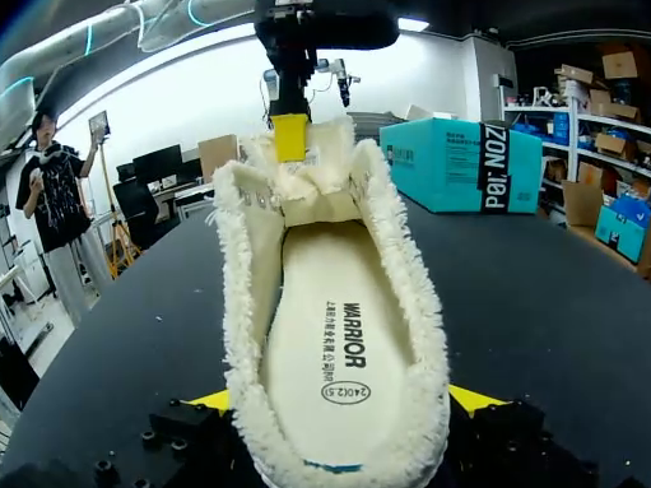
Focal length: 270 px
- the point at x=115, y=266 depth (from camera): 8 feet
- the point at x=428, y=69 range from camera: 9 feet
- far object the point at x=237, y=94 vs the shoe located at x=418, y=345: the point at x=237, y=94
- the point at x=145, y=124 depth estimate: 8 feet
- the point at x=131, y=154 distance from viewpoint: 8 feet
- the point at x=428, y=69 / the shoe located at x=418, y=345 distance: 12 feet
- the point at x=316, y=403 vs the point at x=479, y=314 nearer camera: the point at x=316, y=403
- line length the point at x=316, y=403 to the point at x=131, y=154: 12 feet
